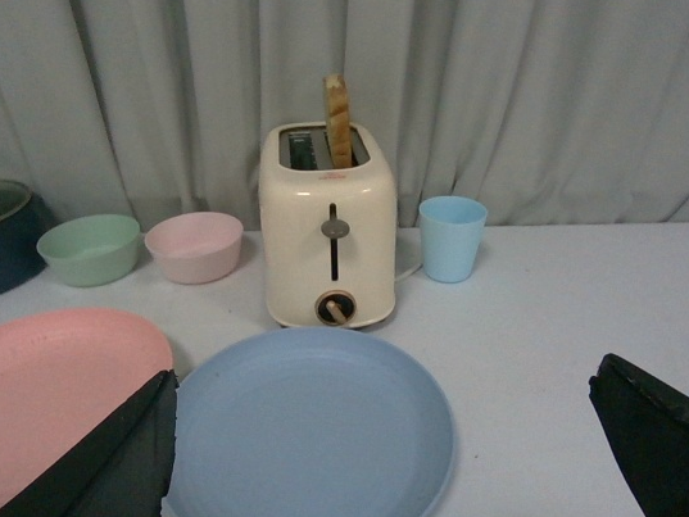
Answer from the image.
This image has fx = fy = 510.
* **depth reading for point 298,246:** 0.465 m
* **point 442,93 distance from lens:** 0.622 m
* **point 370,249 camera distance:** 0.482 m
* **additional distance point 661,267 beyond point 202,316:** 0.097 m
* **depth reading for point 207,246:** 0.672 m
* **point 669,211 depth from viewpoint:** 0.744 m
